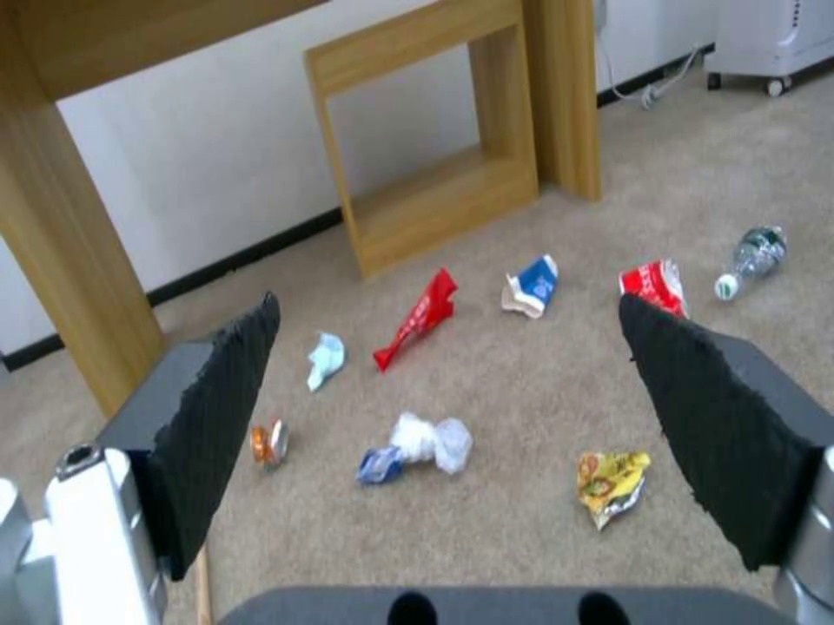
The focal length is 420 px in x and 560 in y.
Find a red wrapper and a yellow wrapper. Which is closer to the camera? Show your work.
Red wrapper: pixel (435, 306), depth ≈ 90.7 cm
Yellow wrapper: pixel (609, 478), depth ≈ 53.3 cm
Comparison: 53.3 < 90.7
Answer: yellow wrapper
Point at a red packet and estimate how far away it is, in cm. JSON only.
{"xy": [652, 280], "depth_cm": 76.8}
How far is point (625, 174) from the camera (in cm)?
124.2
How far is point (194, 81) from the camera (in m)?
1.378
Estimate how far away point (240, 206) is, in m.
1.522
